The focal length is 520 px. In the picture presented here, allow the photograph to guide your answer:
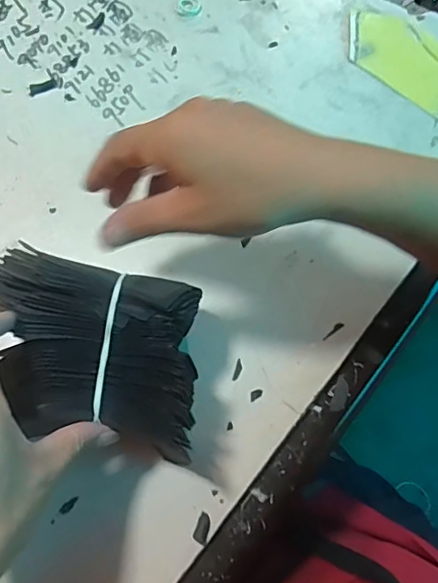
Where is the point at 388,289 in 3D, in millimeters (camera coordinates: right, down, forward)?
(127, -2, 391)

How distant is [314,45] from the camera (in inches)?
18.47

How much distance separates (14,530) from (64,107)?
1.140 ft

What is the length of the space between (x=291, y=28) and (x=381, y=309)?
27.4 cm

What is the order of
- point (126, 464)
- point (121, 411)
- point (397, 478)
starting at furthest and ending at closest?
point (397, 478), point (126, 464), point (121, 411)

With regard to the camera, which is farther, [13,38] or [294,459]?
[13,38]

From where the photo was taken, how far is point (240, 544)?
344 millimetres

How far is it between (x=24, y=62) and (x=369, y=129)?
31.2cm

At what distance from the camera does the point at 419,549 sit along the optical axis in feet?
1.495

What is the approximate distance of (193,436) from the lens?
0.358m

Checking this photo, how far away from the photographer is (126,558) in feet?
1.111

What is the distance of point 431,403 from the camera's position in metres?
1.112

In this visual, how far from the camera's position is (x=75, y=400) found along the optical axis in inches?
11.79

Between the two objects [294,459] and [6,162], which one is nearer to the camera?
[294,459]

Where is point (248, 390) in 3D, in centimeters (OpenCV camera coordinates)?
(2.1, 7.1, 37.0)

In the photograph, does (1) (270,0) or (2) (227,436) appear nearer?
(2) (227,436)

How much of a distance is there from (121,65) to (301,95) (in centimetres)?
16.4

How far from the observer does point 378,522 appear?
18.50 inches

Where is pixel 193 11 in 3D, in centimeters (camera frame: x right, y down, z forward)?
(-2.3, -26.0, 48.1)

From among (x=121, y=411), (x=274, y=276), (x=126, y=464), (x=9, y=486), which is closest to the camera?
(x=9, y=486)

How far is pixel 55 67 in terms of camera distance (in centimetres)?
46.3

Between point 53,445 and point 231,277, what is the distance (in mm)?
186

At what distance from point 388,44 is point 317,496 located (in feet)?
1.371
